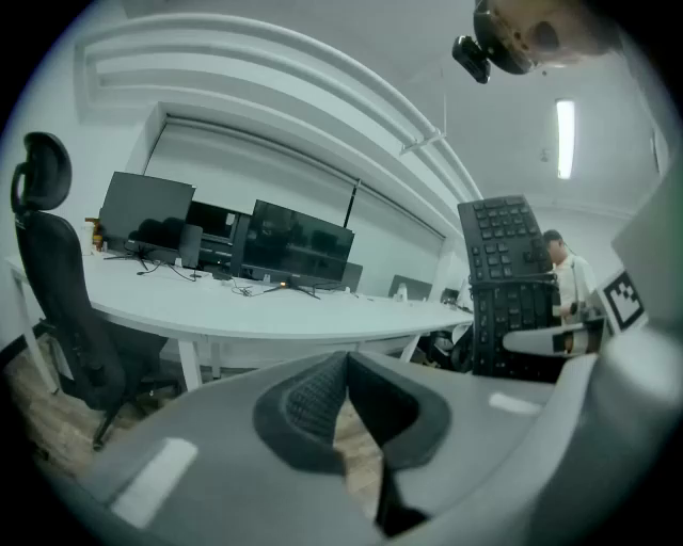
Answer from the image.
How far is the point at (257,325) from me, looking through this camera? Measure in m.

Approx. 0.491 metres.

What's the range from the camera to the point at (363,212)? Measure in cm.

Approx. 158.8 centimetres.

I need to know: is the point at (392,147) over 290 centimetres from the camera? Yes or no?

No.

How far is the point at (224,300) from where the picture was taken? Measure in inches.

Approx. 22.6 inches.

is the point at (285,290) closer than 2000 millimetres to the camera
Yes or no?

Yes.

